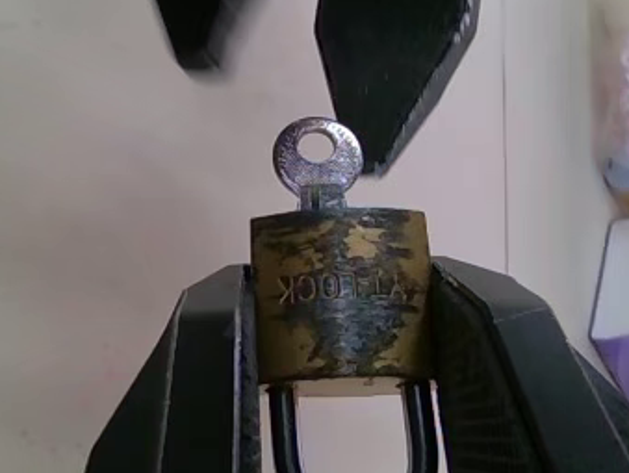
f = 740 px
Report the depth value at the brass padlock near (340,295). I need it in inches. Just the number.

3.6

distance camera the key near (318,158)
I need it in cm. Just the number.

10.4

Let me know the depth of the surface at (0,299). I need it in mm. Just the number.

151

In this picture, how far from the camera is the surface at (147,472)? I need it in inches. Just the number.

2.4

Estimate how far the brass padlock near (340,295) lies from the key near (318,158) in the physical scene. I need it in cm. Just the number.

2.2

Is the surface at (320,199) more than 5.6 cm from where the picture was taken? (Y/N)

Y

